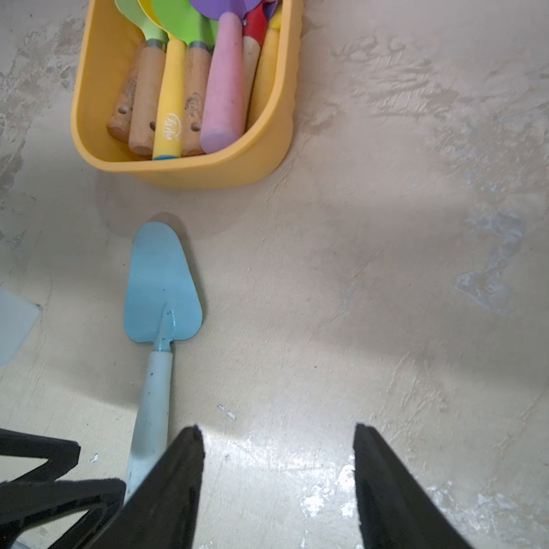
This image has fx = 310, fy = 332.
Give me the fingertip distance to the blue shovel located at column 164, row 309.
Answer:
I'd put it at 18.6 cm.
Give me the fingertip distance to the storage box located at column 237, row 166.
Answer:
I'd put it at 16.3 cm.
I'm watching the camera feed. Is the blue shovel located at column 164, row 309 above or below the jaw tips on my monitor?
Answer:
The blue shovel located at column 164, row 309 appears above the jaw tips in the shot.
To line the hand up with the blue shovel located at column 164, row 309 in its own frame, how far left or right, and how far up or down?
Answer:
Move 9.4 cm left and 5.2 cm down.
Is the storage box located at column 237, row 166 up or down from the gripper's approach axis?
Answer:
It's up in the gripper's frame.
